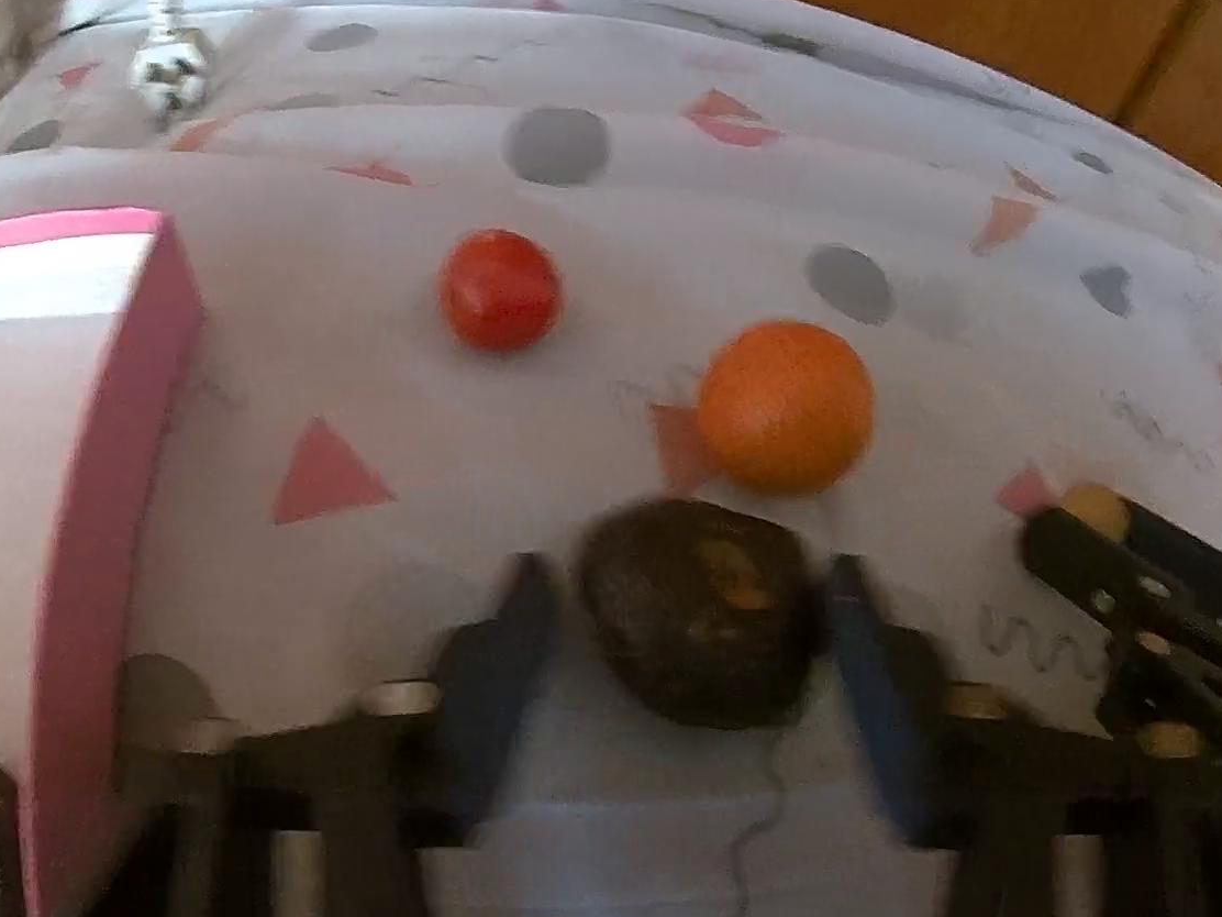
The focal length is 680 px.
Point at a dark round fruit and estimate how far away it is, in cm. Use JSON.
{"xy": [700, 604], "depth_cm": 10.3}
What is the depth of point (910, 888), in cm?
10.2
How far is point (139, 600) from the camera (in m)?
0.09
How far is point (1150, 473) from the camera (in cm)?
19.8
